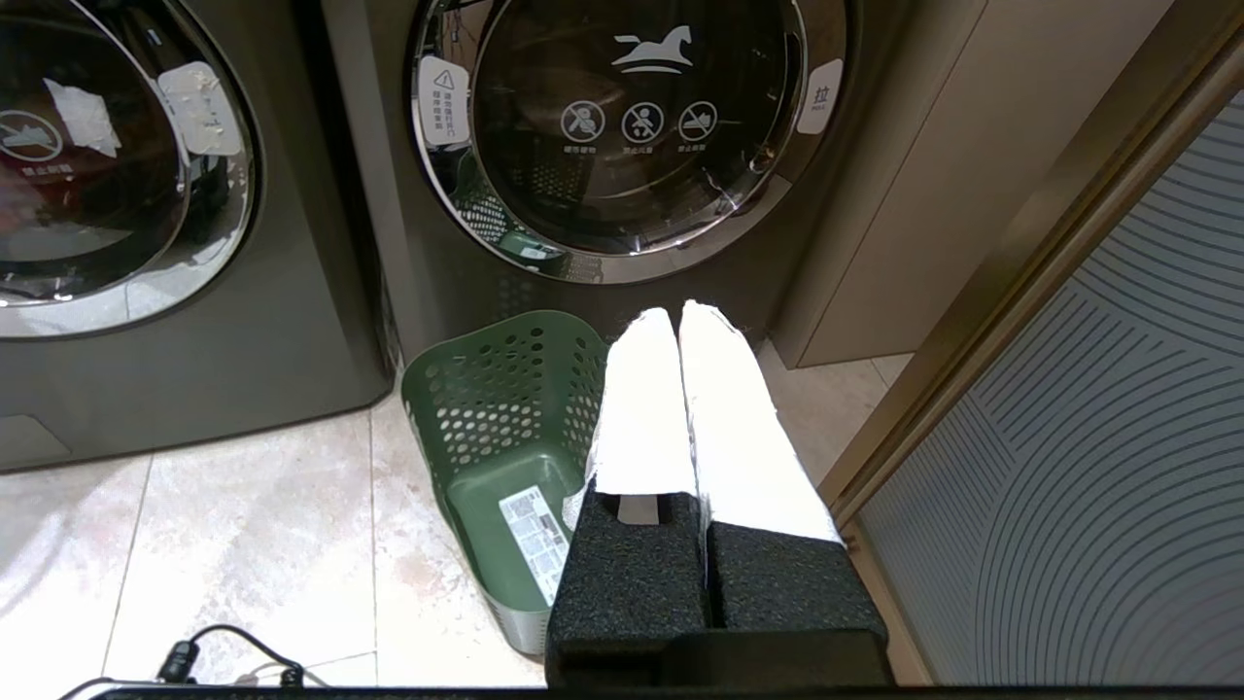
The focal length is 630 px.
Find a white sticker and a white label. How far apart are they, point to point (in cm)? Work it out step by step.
White sticker: at (442, 76), depth ~ 65.1 cm
White label: at (827, 76), depth ~ 75.7 cm
Offset across the image ~ 44.1 cm
Depth offset = 75.7 - 65.1 = 10.6 cm
Distance = sqrt(offset across the image**2 + depth offset**2) = sqrt(44.1**2 + 10.6**2) = 45.4 cm
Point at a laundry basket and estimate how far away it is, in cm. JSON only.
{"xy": [502, 387], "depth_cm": 94.0}
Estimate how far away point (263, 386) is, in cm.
95.8
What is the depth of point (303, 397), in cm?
100.6
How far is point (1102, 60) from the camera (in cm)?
78.3
